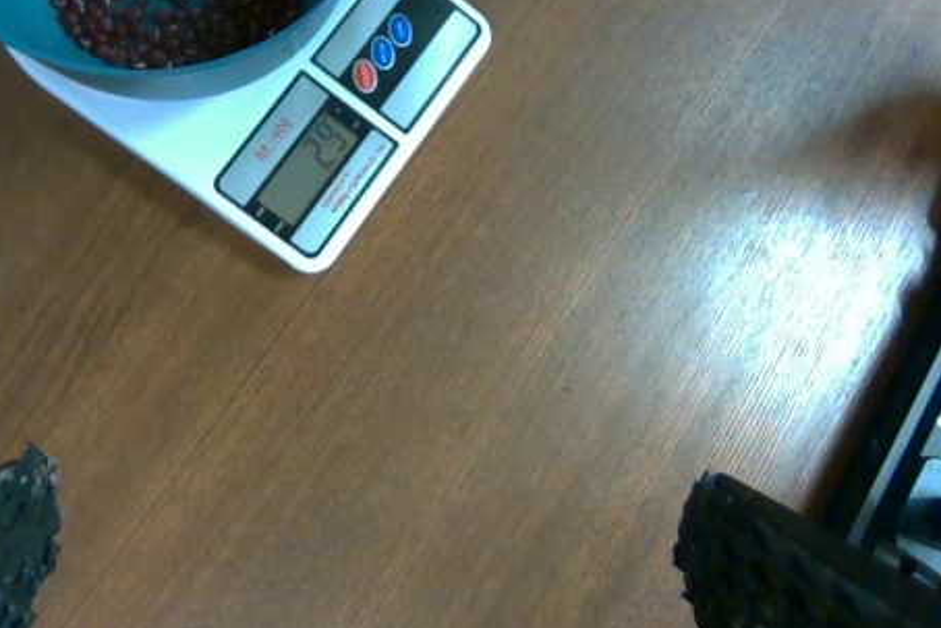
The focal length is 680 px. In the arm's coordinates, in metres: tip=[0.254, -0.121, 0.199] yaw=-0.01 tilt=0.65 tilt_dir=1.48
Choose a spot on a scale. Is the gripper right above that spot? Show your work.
Scale: at (289, 150)
Going straight down, the gripper lands at: (346, 430)
Gap right in the picture ≈ -0.028 m
Gap up in the picture ≈ 0.123 m
Picture right, in the arm's axes = (cos(yaw), sin(yaw)) = (cos(-0.01), sin(-0.01)) = (1.000, -0.010)
Picture up, in the arm's axes = (-sin(yaw), cos(yaw)) = (0.010, 1.000)
Move = gap right × picture right + gap up × picture up = -0.028 × (1.000, -0.010) + 0.123 × (0.010, 1.000) = (-0.027, 0.123) m
Target = tip + move = (0.254, -0.121) + (-0.027, 0.123) = (0.227, 0.002) m
Length of the move = √((-0.027)² + 0.123²) = 0.126 m
Lined up (within 0.02 m)? 0.126 ≥ 0.02, so no
